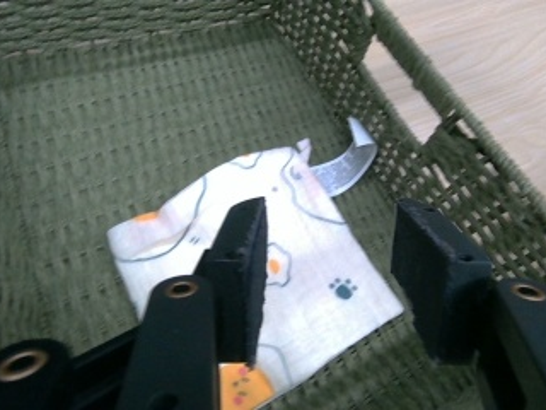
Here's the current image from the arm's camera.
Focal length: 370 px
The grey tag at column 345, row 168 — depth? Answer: 30.1 centimetres.
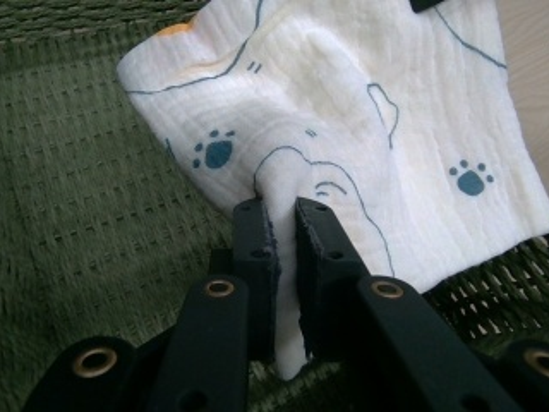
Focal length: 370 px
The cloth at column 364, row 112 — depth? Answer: 12.6 centimetres.
